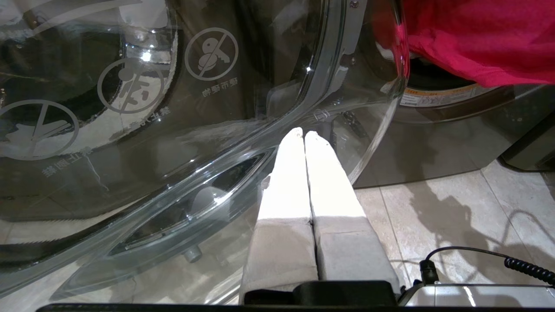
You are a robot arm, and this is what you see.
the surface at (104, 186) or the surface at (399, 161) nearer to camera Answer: the surface at (104, 186)
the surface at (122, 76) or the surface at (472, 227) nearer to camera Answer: the surface at (122, 76)
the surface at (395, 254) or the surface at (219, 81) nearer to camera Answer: the surface at (219, 81)
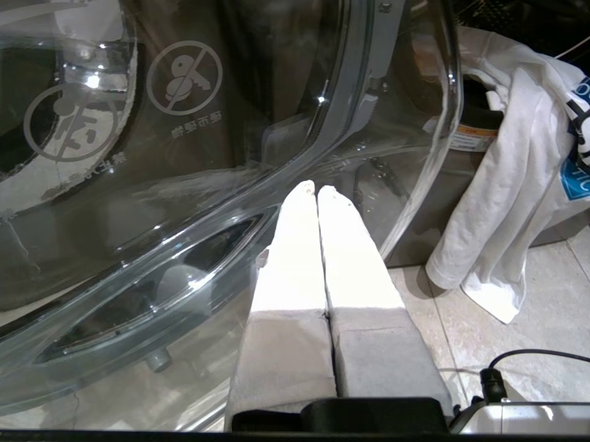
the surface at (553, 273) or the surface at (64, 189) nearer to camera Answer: the surface at (64, 189)
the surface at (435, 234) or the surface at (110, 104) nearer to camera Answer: the surface at (110, 104)
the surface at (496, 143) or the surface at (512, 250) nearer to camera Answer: the surface at (496, 143)
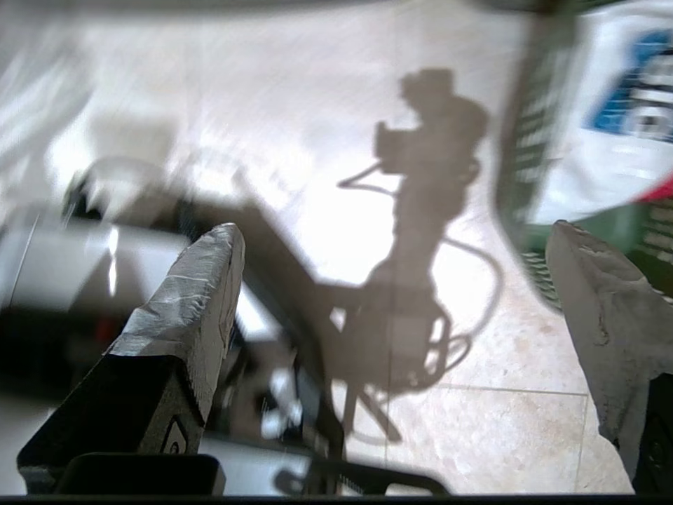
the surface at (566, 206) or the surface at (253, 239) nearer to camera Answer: the surface at (566, 206)
